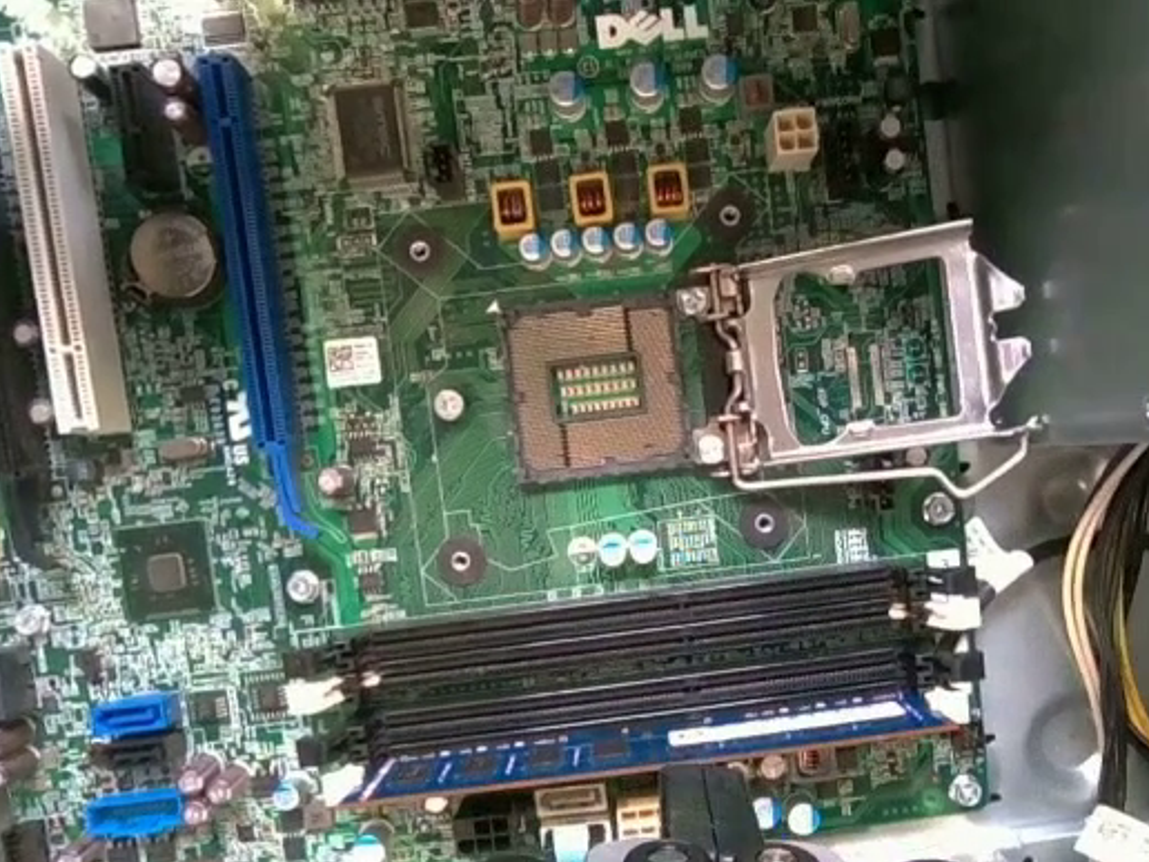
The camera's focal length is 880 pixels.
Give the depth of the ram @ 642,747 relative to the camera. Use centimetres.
20.3 cm
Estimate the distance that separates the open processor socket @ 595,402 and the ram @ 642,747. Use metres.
0.083 m
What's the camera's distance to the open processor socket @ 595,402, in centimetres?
21.4 cm
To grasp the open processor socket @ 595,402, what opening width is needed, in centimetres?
4.0 cm
